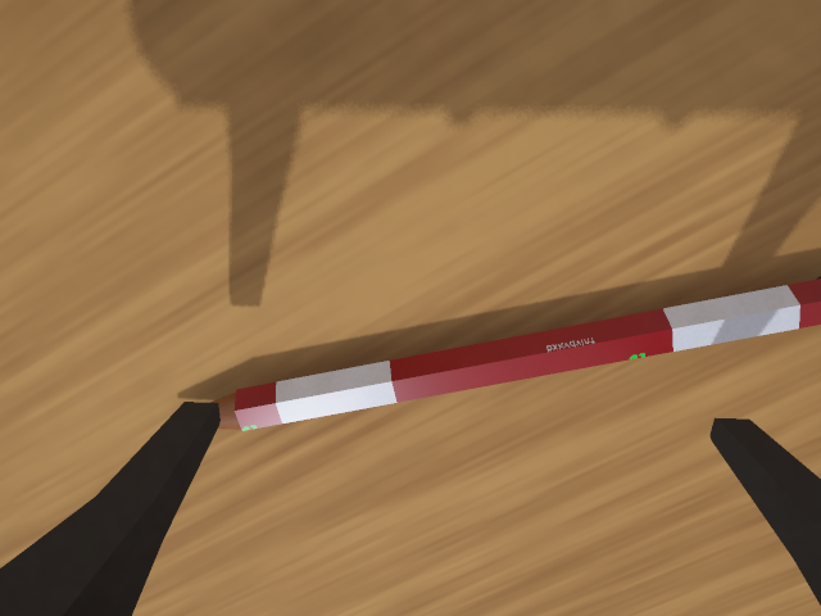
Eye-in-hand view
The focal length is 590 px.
Operator: How should I move — left/right, up/down — so the gripper aims at the surface at (137, 63)? Give it in centimeters. Return JSON. Count left and down as positive.
Robot: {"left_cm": 5.3, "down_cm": -5.5}
Operator: right of the claw: the pencil @ (525, 357)? Return JSON.
Robot: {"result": true}
Operator: Give the vertical distance between the gripper's pointing direction and the pencil @ (525, 357) in the hand-mounted camera view. Give it in centimeters. Return JSON. Count down as positive.
Robot: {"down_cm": -0.6}
Operator: Looking at the gripper, is the surface at (33, 392) off to its left or its right? Return JSON.
Robot: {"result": "left"}
Operator: Estimate the sideways and vertical offset of the surface at (454, 331) from the gripper's line of sight. Give it in centimeters. Return JSON. Count left and down as positive.
Robot: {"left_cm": 0.1, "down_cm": -0.7}
Operator: How far is the pencil @ (525, 357) from me, looking through this camera? Give it in centimeters. Return JSON.
Robot: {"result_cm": 10.5}
